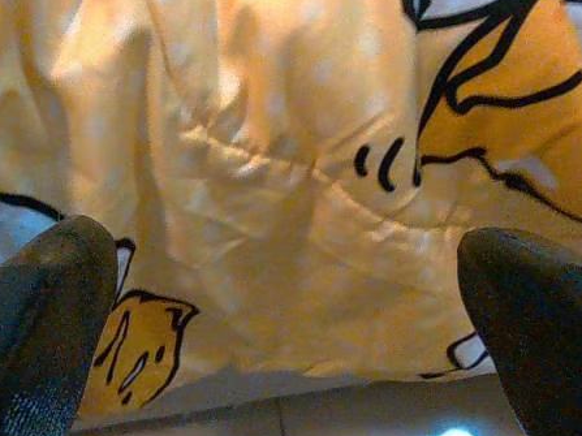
So how far away from us is the hanging blanket seen at <262, 124> in this picture?
246mm
Does the point at <373, 348> appear closer to the camera than the point at <74, 263> in this picture?
no
Tell me if the point at <67, 266> is farther away than the point at <322, 275>.
no
Is the point at <199, 73> in excess of 400mm from the lens?
no
How far is the point at <520, 376> from where the picture was taken?
89mm
For this image, determine the depth of the point at <264, 77>.
235mm
